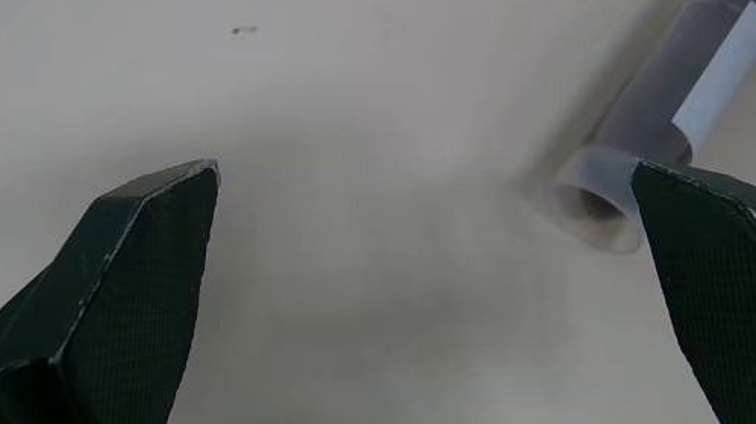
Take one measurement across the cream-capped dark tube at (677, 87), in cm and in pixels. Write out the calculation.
Real size: about 2.6 cm
Edges: (643, 64), (720, 115)
Size in the image = sqrt((720 - 643)^2 + (115 - 64)^2) = 92 px
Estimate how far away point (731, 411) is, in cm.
7.4
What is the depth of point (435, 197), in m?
0.173
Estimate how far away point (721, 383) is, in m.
0.076
